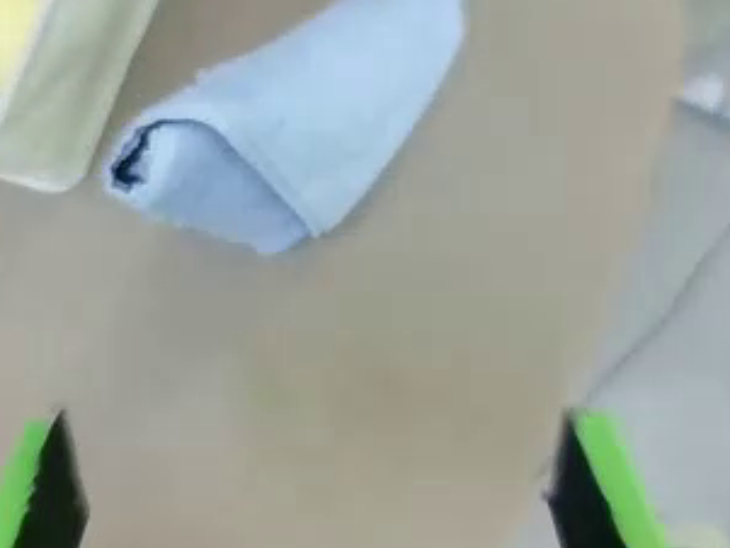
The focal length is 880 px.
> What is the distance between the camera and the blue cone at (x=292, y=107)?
Looks like 37.2 cm.
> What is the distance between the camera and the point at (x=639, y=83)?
Looks like 52.2 cm.
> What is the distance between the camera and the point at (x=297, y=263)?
Looks like 51.1 cm.
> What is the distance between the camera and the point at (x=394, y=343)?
Looks like 51.7 cm.
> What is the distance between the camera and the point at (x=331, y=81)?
Looks like 39.4 cm.
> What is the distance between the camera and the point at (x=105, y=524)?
Looks like 50.9 cm.
